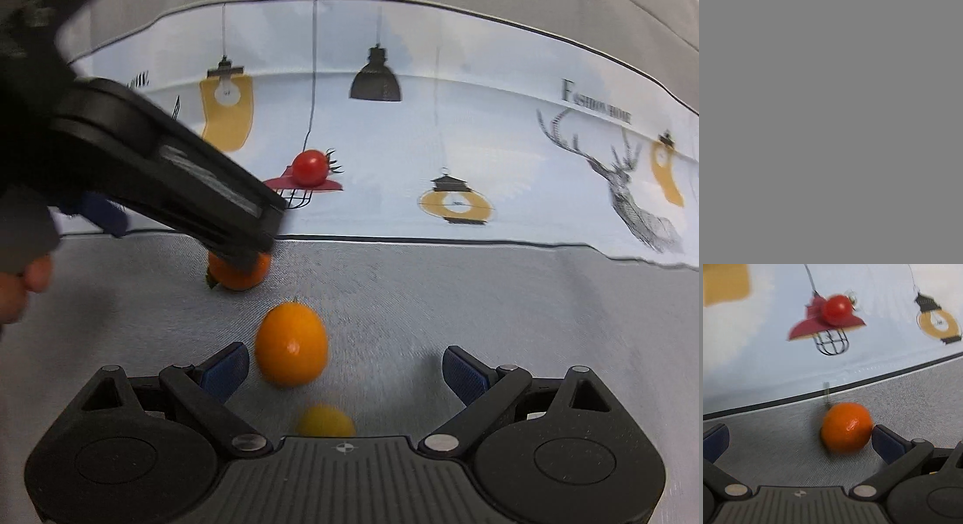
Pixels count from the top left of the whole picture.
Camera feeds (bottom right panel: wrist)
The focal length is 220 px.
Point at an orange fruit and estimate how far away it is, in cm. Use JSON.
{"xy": [846, 428], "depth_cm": 14.6}
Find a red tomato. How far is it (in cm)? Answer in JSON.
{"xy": [837, 309], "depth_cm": 20.5}
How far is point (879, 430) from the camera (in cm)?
12.8
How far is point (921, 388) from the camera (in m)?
0.189
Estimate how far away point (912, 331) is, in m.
0.217
